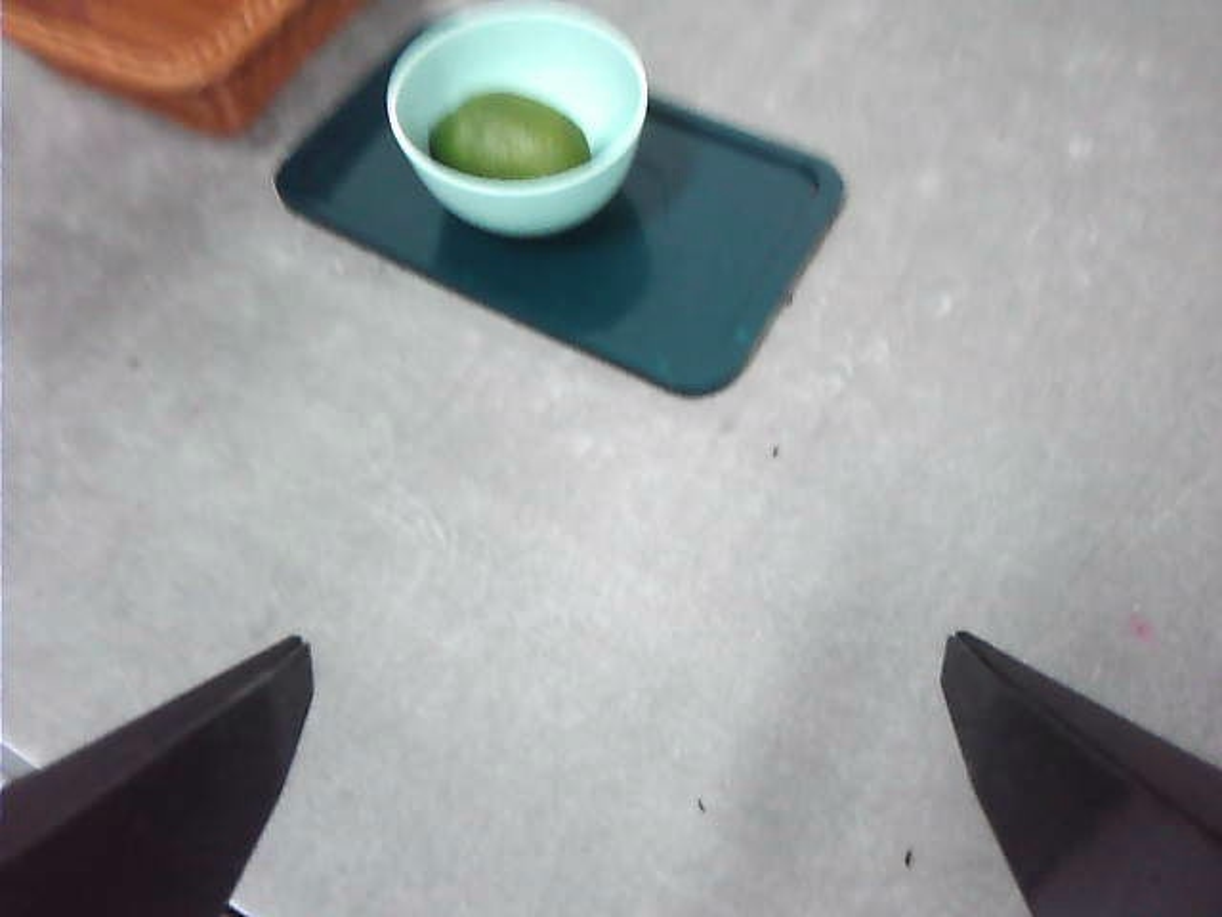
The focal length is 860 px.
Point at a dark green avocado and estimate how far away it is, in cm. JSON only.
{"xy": [508, 138], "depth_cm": 40.1}
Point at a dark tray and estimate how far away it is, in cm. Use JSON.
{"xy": [705, 266], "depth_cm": 42.8}
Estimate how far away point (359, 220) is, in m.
0.439
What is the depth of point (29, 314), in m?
0.416
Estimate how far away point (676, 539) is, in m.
0.362
